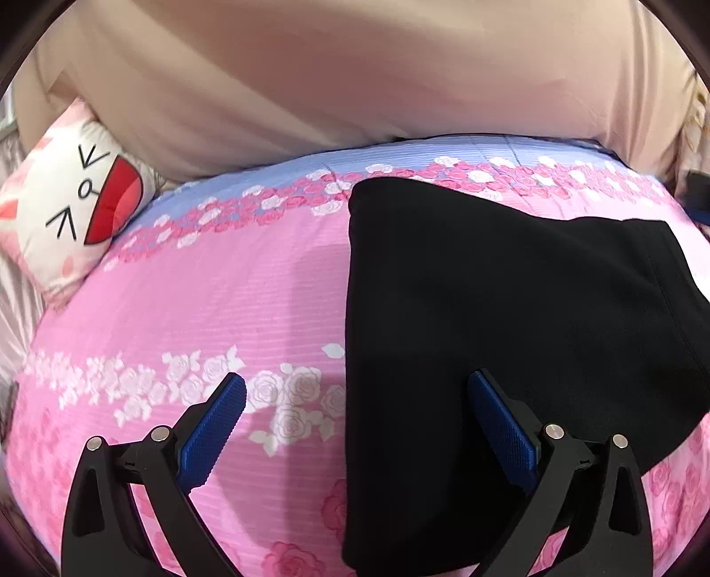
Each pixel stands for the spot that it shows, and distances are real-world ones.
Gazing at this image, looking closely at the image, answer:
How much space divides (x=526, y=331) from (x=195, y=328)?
0.781 feet

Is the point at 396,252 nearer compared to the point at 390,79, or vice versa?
the point at 396,252

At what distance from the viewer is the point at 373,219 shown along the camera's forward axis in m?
0.166

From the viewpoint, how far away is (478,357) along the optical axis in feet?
0.386

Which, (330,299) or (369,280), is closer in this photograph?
(369,280)

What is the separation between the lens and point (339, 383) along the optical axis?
0.159m

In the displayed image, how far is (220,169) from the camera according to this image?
0.442 meters

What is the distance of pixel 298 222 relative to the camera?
0.291 meters

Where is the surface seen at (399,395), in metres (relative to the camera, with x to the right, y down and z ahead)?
(0.018, 0.040, 0.109)

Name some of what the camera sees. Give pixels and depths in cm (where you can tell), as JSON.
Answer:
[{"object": "beige-clad person", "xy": [355, 66], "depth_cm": 26.8}, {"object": "white cartoon-face pillow", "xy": [67, 199]}, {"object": "pink floral bedspread", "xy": [200, 288], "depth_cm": 24.1}, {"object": "black pants", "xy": [488, 310], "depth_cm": 12.9}]

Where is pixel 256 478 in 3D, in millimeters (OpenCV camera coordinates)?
(-55, 99, 123)

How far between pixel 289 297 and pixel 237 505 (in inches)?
6.12

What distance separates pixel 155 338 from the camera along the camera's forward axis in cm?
20.4

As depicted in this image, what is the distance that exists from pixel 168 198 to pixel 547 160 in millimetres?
722

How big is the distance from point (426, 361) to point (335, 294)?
108 millimetres

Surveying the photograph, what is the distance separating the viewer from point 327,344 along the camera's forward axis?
0.588 ft

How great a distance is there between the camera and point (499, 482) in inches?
3.26

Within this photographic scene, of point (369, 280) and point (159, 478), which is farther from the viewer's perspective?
point (369, 280)
